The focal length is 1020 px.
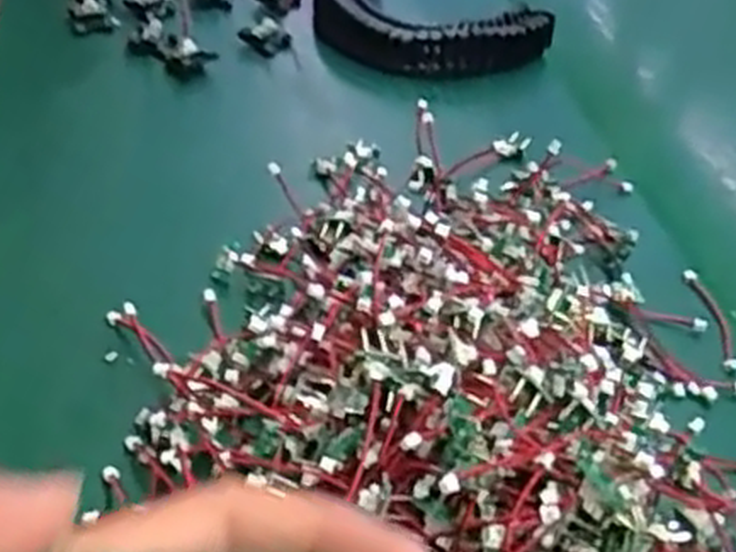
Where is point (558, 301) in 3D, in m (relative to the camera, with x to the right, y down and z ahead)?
(0.067, 0.009, 0.360)

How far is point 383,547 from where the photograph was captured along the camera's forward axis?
0.21 metres

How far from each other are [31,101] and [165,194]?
0.10 meters

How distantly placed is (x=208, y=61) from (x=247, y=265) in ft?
0.55

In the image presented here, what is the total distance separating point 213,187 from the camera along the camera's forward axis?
492 mm

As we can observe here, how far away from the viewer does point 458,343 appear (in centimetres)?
31.6

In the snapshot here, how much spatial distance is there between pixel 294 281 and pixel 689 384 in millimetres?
152

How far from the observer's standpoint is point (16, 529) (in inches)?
6.50

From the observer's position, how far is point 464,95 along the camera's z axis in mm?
530

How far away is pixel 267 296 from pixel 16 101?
0.22 meters

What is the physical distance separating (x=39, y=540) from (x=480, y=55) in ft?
1.38

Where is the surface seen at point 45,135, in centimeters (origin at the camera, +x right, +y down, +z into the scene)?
(-16.8, -7.3, 52.3)

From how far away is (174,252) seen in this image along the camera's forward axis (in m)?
0.48

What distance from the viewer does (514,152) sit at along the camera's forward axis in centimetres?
48.9

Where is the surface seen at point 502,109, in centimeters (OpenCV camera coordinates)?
(6.9, -8.6, 52.8)

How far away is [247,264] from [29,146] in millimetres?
183

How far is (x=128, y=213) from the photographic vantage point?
0.50m

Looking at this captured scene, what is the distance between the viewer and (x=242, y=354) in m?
0.36
